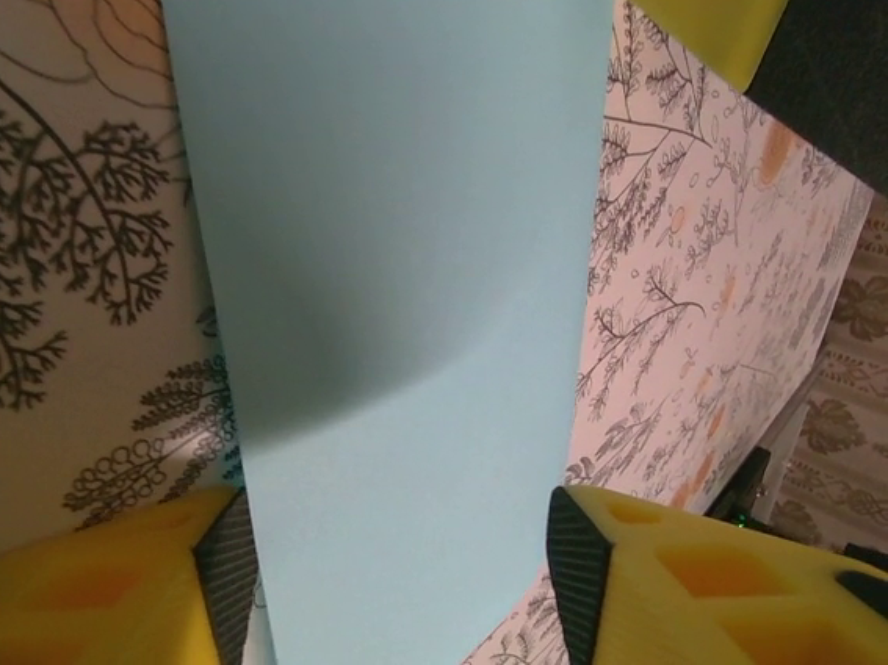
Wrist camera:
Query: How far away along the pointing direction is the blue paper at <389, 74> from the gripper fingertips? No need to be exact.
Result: ~1 in
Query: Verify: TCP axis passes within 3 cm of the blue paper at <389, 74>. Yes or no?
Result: No
